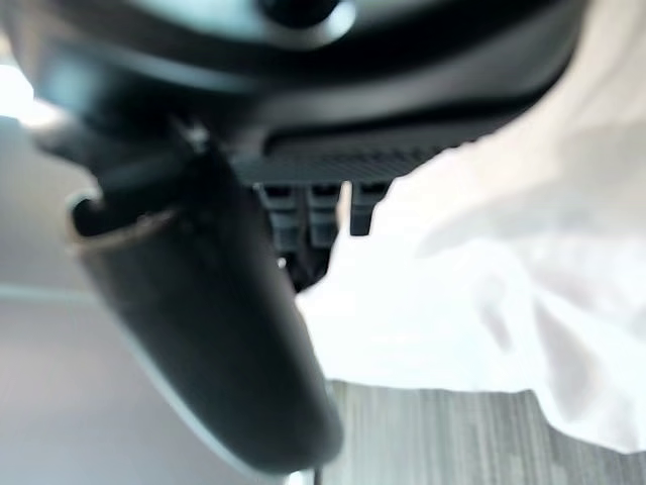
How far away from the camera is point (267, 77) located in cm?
5.5

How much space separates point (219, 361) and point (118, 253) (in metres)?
0.04

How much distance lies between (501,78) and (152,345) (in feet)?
0.33

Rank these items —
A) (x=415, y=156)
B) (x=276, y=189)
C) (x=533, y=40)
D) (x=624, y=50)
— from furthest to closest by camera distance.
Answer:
(x=624, y=50) > (x=276, y=189) > (x=415, y=156) > (x=533, y=40)

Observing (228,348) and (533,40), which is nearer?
(533,40)

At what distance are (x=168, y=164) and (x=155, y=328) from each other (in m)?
0.04

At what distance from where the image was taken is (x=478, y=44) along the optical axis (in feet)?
0.17

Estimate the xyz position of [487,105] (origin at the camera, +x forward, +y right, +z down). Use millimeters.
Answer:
(63, 34, -30)

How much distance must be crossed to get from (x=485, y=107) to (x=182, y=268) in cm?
7.5

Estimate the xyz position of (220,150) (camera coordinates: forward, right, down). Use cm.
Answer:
(6.9, -2.3, -2.3)

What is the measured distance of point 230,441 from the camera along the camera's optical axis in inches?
3.85

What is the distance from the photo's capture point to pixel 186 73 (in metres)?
0.05

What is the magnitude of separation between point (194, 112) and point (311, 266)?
16.4cm

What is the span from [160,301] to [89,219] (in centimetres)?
2.3

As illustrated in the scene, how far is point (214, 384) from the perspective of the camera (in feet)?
0.28

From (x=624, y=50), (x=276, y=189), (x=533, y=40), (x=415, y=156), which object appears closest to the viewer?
(x=533, y=40)

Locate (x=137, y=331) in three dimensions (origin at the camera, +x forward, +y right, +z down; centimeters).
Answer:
(7.7, -4.7, 2.0)

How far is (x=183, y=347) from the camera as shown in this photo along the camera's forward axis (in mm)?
79

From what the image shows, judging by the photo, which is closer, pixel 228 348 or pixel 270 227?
pixel 228 348

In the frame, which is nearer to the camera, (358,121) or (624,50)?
(358,121)

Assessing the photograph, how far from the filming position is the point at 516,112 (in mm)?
65

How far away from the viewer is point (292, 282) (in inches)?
8.87

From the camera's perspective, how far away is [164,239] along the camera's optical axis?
67 mm
